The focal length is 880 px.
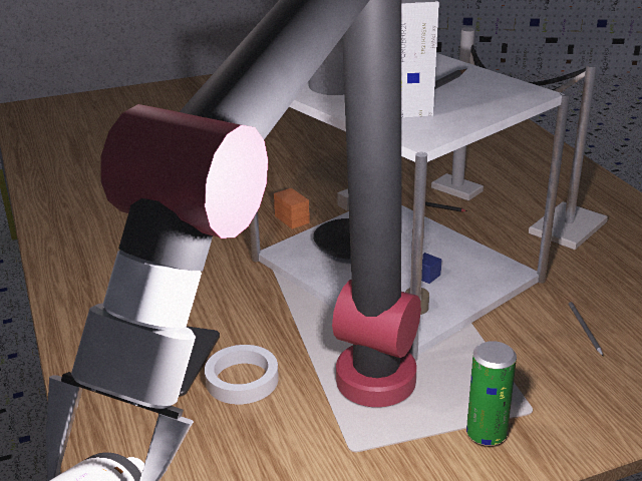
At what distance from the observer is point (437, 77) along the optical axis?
135.6 cm

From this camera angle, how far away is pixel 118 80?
226.2cm

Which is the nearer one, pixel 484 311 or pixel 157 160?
pixel 157 160

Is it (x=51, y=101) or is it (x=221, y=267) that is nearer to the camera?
(x=221, y=267)

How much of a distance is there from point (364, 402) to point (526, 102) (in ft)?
1.596

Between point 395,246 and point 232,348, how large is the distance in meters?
0.328

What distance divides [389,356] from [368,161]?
300 mm

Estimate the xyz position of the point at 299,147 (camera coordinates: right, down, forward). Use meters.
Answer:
(-0.047, -0.203, 1.932)

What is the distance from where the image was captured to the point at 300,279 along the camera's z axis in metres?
1.447

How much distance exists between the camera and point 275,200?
1646 millimetres

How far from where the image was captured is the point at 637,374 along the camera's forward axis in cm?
124.6

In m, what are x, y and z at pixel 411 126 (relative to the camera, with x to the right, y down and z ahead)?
(0.123, -0.155, 1.193)

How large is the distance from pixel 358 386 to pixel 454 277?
1.116 ft

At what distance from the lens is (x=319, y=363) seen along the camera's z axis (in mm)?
1280

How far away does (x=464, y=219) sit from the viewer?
164.2 centimetres

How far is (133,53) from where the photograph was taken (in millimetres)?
2243

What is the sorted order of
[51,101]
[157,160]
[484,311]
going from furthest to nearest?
[51,101] → [484,311] → [157,160]

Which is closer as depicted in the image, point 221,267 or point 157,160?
point 157,160

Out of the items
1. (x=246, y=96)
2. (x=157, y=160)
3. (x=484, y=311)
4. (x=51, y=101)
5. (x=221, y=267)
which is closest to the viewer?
(x=157, y=160)

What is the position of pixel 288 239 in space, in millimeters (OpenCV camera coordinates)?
(-57, -1, 1557)

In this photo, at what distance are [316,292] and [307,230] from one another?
7.61 inches

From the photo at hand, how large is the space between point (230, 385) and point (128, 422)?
14.2 centimetres

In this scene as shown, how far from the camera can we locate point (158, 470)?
67.1 centimetres
